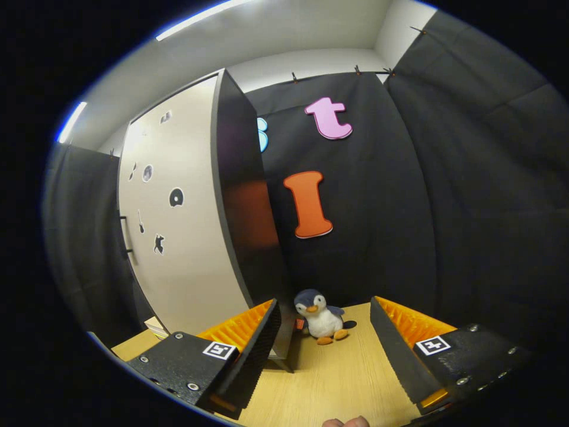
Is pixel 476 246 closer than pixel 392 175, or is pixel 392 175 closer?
pixel 476 246

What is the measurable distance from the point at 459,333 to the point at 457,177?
756mm

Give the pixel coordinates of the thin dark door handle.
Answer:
(125,236)

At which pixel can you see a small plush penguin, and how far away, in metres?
(319, 323), 0.483 metres

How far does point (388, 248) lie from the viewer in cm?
73.5

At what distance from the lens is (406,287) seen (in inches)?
27.78

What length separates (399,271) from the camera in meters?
0.72

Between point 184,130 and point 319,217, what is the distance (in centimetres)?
63.7

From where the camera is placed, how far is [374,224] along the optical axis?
0.75 m

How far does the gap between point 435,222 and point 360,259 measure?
1.254ft

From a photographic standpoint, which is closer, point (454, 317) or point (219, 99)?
point (219, 99)

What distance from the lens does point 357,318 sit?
54.4cm

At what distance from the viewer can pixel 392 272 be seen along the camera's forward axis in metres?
0.73

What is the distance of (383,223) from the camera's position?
0.74 meters

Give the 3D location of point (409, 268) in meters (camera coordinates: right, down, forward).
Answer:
(0.548, 0.286, 0.700)

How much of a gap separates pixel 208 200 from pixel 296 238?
1.936 ft

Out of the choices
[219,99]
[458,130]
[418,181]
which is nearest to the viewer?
[219,99]

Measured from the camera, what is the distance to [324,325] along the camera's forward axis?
1.567ft

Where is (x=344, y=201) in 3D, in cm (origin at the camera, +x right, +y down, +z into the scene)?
(25.0, -5.7, 78.4)

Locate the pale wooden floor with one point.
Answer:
[331, 379]
